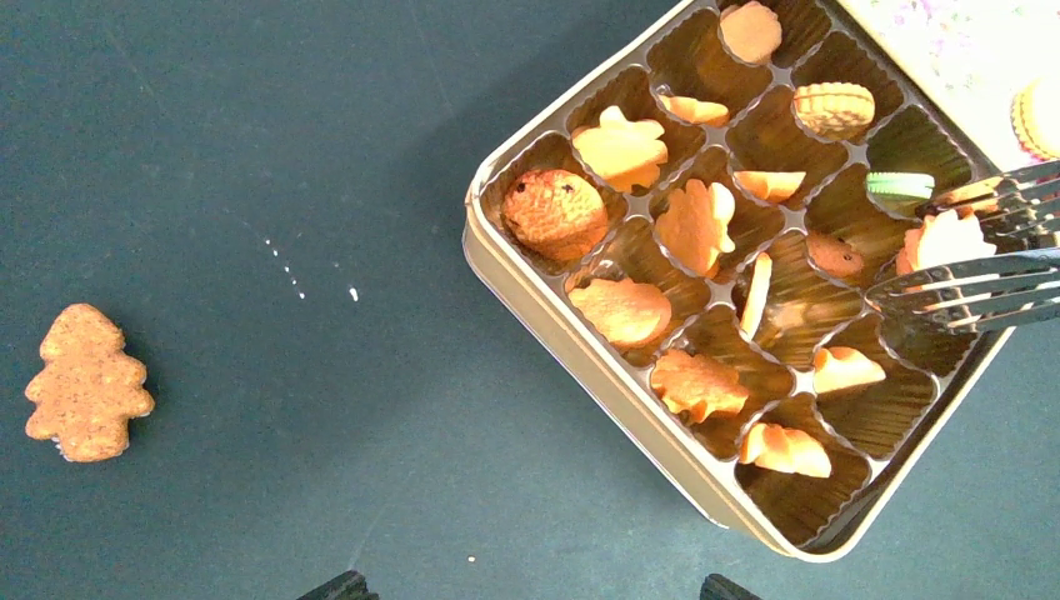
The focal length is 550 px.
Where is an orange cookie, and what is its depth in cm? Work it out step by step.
Location: (86, 393)
Endpoints: (41, 358), (130, 417)
Size in the image = √((130 - 41)² + (417 - 358)²) = 107 px
Real size ≈ 3.8 cm
Depth = focal length × real size / size in the image = 550 × 3.8 / 107 = 19.5 cm
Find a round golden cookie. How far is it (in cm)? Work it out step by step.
Location: (833, 105)
Endpoints: (795, 111), (874, 111)
Size in the image = 874 - 795 = 79 px
Real size ≈ 3.3 cm
Depth = focal length × real size / size in the image = 550 × 3.3 / 79 = 23.0 cm
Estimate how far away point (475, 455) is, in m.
0.221
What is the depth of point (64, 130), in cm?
21.8
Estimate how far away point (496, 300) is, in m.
0.233
